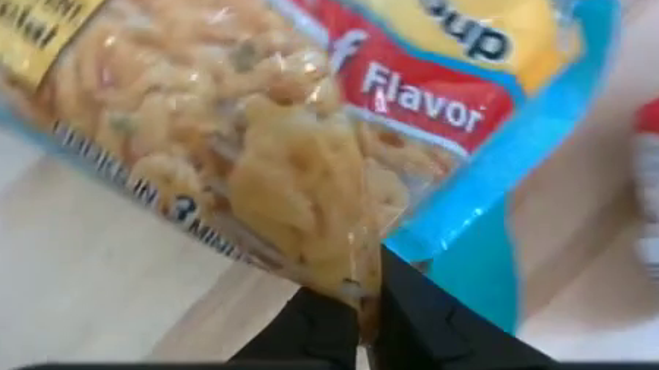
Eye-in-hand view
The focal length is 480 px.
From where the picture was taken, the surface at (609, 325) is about 20.8 centimeters away.
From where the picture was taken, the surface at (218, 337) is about 14.6 centimeters away.
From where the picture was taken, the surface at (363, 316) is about 8.4 centimeters away.
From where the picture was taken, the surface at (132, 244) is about 13.2 centimeters away.
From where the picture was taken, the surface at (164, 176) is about 8.1 centimeters away.
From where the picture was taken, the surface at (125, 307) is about 13.4 centimeters away.
